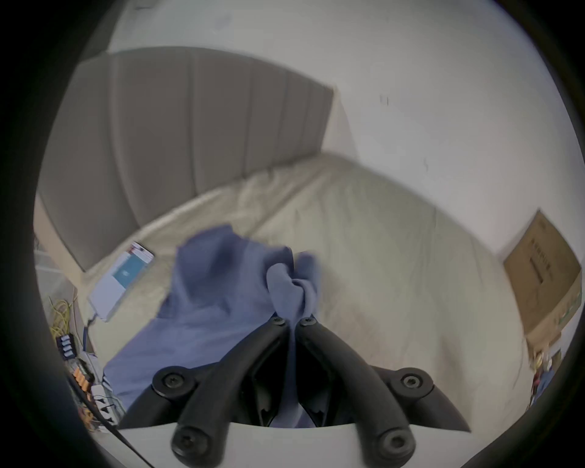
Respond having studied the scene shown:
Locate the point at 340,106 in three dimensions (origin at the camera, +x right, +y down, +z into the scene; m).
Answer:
(0.264, -0.714, 0.769)

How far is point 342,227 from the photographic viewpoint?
404mm

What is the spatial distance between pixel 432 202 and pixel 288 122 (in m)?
0.866

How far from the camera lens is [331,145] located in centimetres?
92.7

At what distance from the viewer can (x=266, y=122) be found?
1.383 feet

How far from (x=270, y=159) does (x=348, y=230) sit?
0.342 m

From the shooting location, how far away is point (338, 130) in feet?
2.806

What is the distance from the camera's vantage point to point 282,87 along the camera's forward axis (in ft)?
1.278

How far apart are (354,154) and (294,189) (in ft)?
2.030

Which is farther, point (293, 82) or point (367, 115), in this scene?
point (367, 115)

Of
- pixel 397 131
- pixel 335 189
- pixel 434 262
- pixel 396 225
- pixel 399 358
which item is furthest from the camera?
pixel 397 131

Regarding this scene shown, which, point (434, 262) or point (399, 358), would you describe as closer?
point (399, 358)

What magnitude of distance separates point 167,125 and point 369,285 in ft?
1.552

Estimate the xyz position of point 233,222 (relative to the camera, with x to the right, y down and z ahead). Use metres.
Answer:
(-0.121, -0.024, 0.340)

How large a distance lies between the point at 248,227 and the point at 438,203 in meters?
1.008

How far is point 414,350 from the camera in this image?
20.0 centimetres

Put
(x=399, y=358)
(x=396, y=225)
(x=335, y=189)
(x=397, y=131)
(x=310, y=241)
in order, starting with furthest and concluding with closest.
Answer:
(x=397, y=131)
(x=335, y=189)
(x=396, y=225)
(x=310, y=241)
(x=399, y=358)

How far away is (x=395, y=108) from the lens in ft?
2.069

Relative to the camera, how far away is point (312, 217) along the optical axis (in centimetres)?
40.9

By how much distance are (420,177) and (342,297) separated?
881 mm

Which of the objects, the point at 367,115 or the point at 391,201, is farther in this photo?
the point at 367,115

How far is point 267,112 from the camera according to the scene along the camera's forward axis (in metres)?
0.405

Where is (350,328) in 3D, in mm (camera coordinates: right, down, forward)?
(85, 140, 225)
